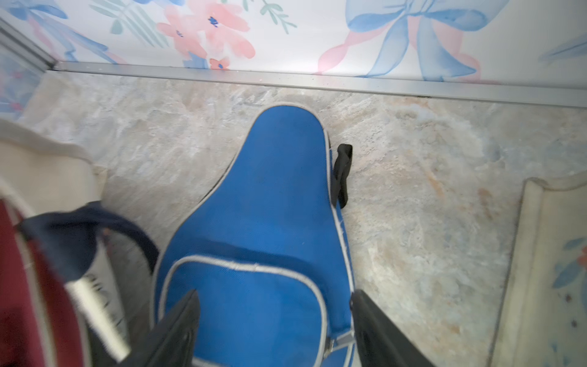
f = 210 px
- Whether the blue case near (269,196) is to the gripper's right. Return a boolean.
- False
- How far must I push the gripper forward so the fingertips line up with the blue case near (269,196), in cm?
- 9.9 centimeters.
